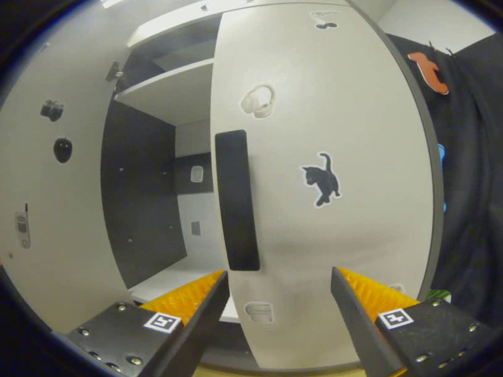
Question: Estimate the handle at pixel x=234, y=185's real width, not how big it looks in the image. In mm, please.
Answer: 28

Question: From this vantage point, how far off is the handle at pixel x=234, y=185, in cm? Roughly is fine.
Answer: 16

